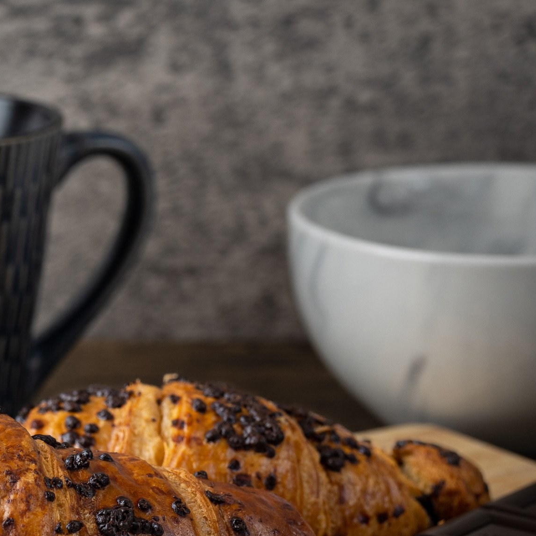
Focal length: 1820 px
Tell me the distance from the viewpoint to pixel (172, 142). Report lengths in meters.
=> 0.761 m
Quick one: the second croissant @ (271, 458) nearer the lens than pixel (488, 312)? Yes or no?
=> Yes
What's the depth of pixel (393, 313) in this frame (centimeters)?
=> 62.3 cm
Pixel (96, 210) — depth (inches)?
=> 30.4 in
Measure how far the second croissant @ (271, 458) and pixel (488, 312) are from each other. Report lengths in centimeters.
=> 13.4 cm
